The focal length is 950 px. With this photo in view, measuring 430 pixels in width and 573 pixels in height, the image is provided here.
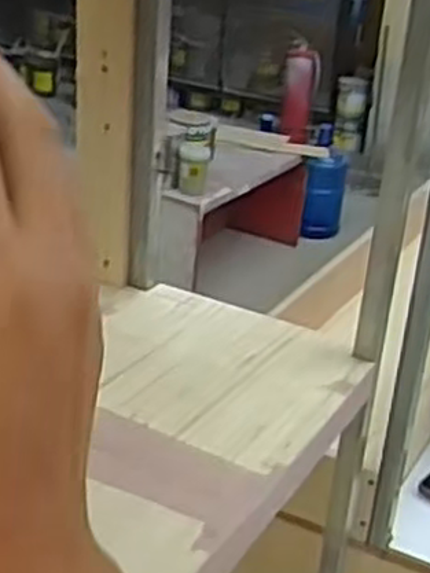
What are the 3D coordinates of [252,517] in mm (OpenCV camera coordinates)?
(29, 183, 739)

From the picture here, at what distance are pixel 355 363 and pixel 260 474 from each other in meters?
0.22

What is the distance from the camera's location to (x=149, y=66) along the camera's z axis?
38.06 inches

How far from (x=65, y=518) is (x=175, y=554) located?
448mm

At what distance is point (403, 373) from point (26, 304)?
0.88 metres

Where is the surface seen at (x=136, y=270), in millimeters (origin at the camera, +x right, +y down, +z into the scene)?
(-86, -17, 1062)

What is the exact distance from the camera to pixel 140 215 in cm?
102.5

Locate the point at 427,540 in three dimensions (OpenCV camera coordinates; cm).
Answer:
(29.3, 35.0, 127.2)

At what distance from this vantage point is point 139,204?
3.348 ft

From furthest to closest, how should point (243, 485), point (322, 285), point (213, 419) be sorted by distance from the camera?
point (322, 285) → point (213, 419) → point (243, 485)

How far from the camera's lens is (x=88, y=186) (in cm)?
102.9

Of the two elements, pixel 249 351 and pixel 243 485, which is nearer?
pixel 243 485

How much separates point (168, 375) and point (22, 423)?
2.183ft

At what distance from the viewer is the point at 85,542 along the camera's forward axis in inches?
10.12

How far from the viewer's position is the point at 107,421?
0.84 metres

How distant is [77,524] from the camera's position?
0.26 metres

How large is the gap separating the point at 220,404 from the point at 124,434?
0.09 meters

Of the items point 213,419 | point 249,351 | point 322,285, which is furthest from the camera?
point 322,285

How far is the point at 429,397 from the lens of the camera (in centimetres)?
144.5

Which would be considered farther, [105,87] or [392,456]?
[392,456]

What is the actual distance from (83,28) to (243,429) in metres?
0.44

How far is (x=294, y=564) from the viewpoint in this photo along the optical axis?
1.12m

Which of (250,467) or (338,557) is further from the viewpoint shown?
(338,557)
